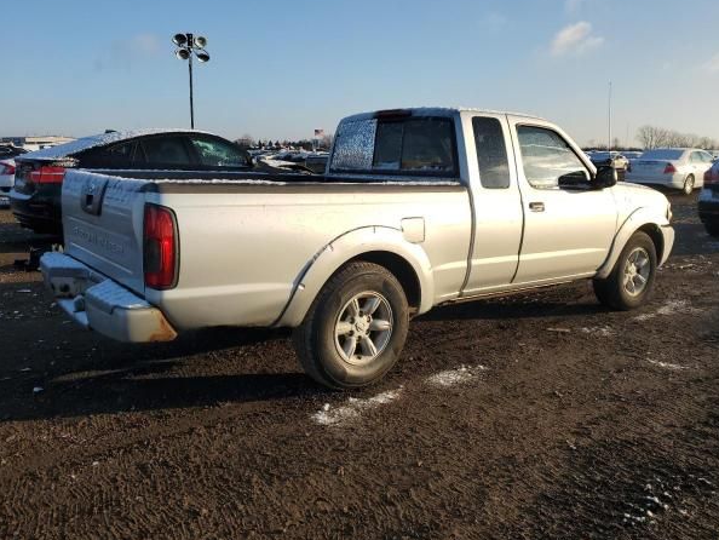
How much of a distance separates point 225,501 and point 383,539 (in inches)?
28.9

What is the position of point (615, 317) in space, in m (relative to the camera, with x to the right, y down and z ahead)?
(2.44, 0.46, 6.04)

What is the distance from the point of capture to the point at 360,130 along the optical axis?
574 cm

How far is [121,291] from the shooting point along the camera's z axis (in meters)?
3.55

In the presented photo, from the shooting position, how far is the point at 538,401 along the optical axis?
4.01 metres

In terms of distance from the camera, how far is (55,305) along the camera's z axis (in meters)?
6.12

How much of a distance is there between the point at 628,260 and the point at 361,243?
340cm

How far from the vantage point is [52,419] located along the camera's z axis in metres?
3.66

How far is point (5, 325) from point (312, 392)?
3.09 metres

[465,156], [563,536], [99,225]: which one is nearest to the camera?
[563,536]

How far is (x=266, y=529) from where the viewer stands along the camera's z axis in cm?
261

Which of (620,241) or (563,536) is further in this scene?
(620,241)

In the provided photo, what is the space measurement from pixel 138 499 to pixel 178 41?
54.4 feet

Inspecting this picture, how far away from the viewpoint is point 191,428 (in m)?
3.57

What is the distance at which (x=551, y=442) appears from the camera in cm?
343

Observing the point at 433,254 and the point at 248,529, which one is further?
the point at 433,254

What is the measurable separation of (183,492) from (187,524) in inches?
10.8

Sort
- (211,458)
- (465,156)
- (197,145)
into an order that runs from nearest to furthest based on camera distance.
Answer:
(211,458) < (465,156) < (197,145)

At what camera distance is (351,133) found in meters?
5.85

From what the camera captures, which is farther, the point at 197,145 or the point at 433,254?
the point at 197,145

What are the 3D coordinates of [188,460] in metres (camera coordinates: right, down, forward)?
(-0.86, 0.96, 3.19)

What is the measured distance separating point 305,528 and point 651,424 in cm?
219

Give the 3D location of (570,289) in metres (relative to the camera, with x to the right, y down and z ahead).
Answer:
(2.46, 0.23, 7.38)
